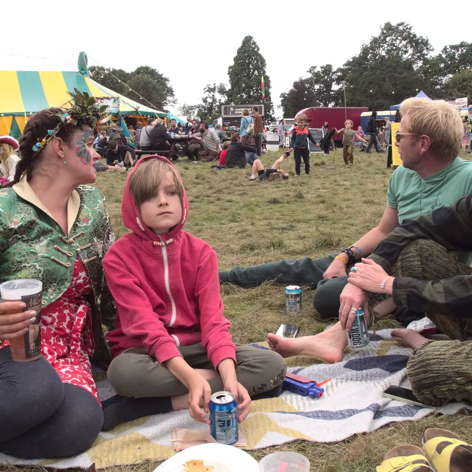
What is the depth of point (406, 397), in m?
2.445
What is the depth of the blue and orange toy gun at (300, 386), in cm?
257.0
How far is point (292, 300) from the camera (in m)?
3.744
